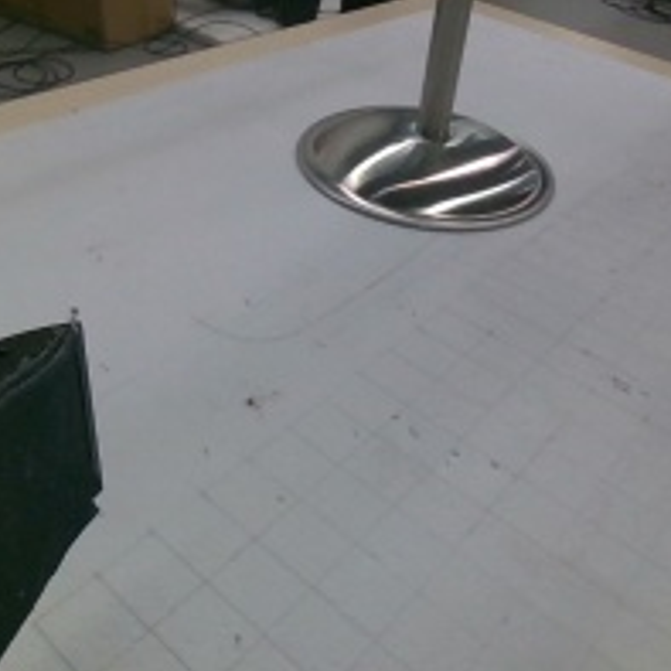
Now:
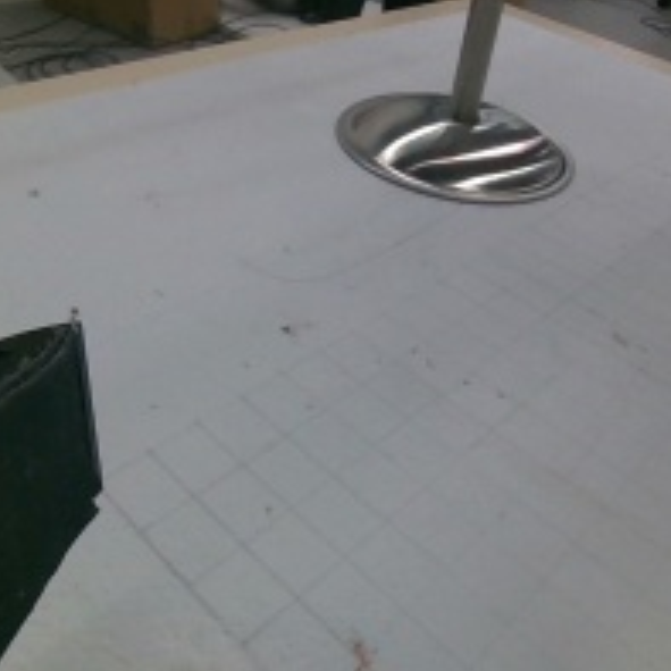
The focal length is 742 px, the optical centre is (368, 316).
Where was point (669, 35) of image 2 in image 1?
[631, 14]
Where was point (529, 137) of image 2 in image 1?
[503, 149]
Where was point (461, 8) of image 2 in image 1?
[426, 6]
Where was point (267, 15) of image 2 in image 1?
[224, 11]
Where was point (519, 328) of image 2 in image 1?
[509, 380]
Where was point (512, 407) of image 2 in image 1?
[508, 478]
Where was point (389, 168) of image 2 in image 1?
[356, 196]
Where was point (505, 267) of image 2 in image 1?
[489, 306]
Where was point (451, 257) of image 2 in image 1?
[429, 298]
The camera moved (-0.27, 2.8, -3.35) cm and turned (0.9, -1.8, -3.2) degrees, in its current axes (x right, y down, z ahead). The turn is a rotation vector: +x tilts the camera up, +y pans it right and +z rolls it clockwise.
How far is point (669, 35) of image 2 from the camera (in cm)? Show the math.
Match in image 1: (631, 14)
Lens distortion: small
With the camera's turn undone = (631, 14) rotated by (-0.9, 1.8, 3.2) degrees = (672, 40)
Disparity in y = 40 - 35 = 5 px, too small to triangulate
Depth by eye ≈ 307.4 cm
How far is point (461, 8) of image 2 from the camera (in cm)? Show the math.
Match in image 1: (426, 6)
Lens distortion: small
With the camera's turn undone = (426, 6) rotated by (-0.9, 1.8, 3.2) degrees = (466, 23)
Disparity in y = 23 - 8 = 15 px
Pixels from centre = 23 - 316 = -293 px
Depth = (focal length * move down - pixels from centre * move ahead) / disparity = (742 * 2.8 - (-293) * (-3.35)) / 15 = (2077.6 - 981.55) / 15 = 1096.05 / 15 = 73.1 cm
